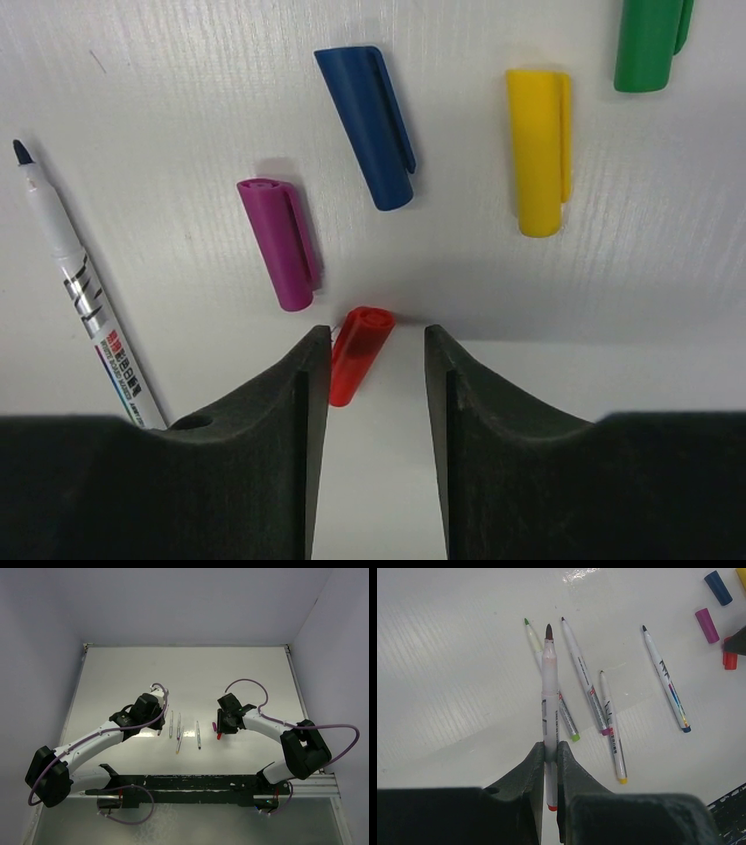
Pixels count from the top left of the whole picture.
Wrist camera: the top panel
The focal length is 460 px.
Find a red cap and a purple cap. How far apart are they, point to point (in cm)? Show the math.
Red cap: pixel (358, 356), depth: about 15.3 cm
Purple cap: pixel (281, 244), depth: about 13.2 cm
Offset across the image: about 4.1 cm
Depth offset = 15.3 - 13.2 = 2.1 cm
Straight-line distance = sqrt(offset across the image^2 + depth offset^2) = sqrt(4.1^2 + 2.1^2) = 4.6 cm
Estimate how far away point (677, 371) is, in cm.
14.6
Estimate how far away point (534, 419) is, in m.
0.073
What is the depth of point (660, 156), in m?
0.113
